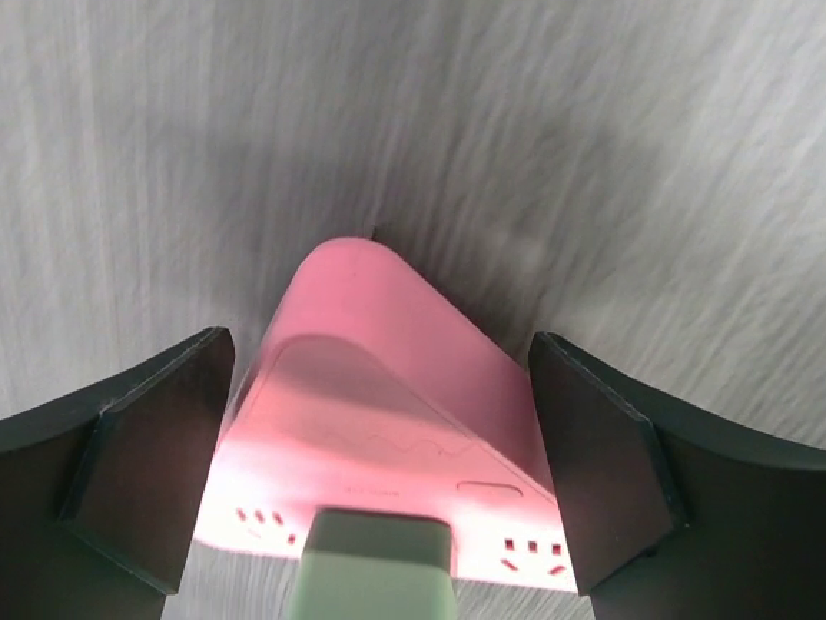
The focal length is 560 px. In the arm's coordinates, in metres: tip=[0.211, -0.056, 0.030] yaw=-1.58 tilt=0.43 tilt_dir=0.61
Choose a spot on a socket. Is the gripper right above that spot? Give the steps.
Socket: pixel (387, 348)
Spot straight below the gripper: (378, 343)
Offset right in the image ≈ 0.008 m
Offset up in the image ≈ 0.016 m
Image right, in the arm's axes = (cos(yaw), sin(yaw)) = (cos(-1.58), sin(-1.58)) = (-0.009, -1.000)
Image up, in the arm's axes = (-sin(yaw), cos(yaw)) = (1.000, -0.009)
Move = offset right × image right + offset up × image up = 0.008 × (-0.009, -1.000) + 0.016 × (1.000, -0.009) = (0.016, -0.008) m
Goal = tip + move = (0.211, -0.056) + (0.016, -0.008) = (0.227, -0.064) m
Distance to move = √(0.016² + (-0.008)²) = 0.018 m
Lined up (within 0.02 m)? 0.018 < 0.02, so yes
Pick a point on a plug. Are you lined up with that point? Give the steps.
Plug: pixel (365, 563)
Spot straight below the gripper: (378, 343)
Offset right in the image ≈ 0.005 m, after correcting for the viewing angle (in raw pixels, the point is left of the landing spot)
Offset up in the image ≈ -0.049 m
Image right, in the arm's axes = (cos(yaw), sin(yaw)) = (cos(-1.58), sin(-1.58)) = (-0.009, -1.000)
Image up, in the arm's axes = (-sin(yaw), cos(yaw)) = (1.000, -0.009)
Move = offset right × image right + offset up × image up = 0.005 × (-0.009, -1.000) + (-0.049) × (1.000, -0.009) = (-0.049, -0.005) m
Goal = tip + move = (0.211, -0.056) + (-0.049, -0.005) = (0.162, -0.061) m
Distance to move = √((-0.049)² + (-0.005)²) = 0.049 m
Lined up (within 0.02 m)? 0.049 ≥ 0.02, so no
